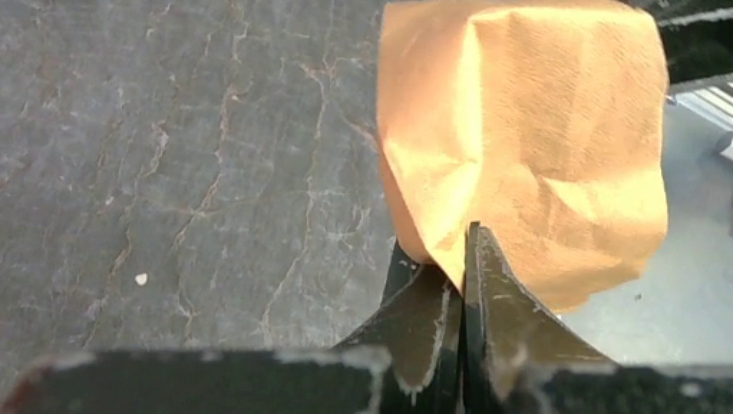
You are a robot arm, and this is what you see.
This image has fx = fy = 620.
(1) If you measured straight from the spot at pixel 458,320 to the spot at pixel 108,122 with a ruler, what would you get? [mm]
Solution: Best guess: 401 millimetres.
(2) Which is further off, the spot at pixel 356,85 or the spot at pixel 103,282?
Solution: Looks like the spot at pixel 356,85.
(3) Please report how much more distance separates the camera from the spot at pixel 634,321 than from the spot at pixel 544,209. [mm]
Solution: Looks like 408 millimetres.
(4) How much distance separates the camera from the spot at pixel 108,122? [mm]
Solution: Depth: 440 millimetres.
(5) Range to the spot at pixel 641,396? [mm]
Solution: Maybe 31 millimetres.
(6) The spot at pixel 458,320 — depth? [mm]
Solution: 91 millimetres from the camera.
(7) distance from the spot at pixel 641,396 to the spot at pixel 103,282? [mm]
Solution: Estimated: 397 millimetres.
